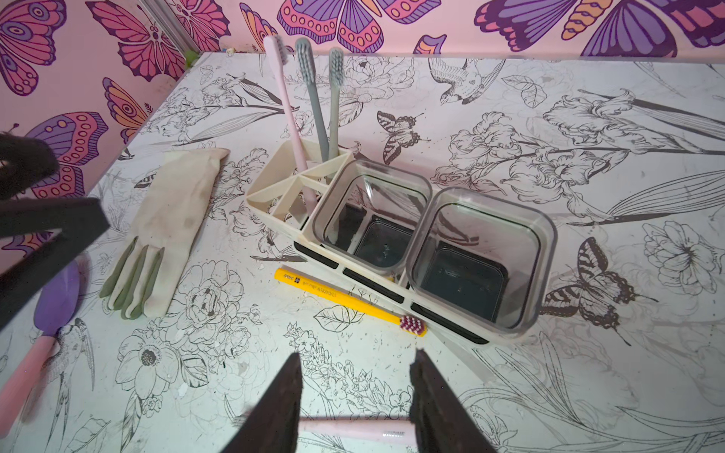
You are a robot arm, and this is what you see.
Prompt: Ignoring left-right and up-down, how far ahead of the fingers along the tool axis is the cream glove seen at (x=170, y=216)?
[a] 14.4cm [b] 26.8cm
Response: b

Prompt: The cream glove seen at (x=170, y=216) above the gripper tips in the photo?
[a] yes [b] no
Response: a

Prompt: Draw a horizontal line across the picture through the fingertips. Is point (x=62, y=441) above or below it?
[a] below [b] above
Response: a

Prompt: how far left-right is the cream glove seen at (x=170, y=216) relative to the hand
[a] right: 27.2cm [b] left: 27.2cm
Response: b

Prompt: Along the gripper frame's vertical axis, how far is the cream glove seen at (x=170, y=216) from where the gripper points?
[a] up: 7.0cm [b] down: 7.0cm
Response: b

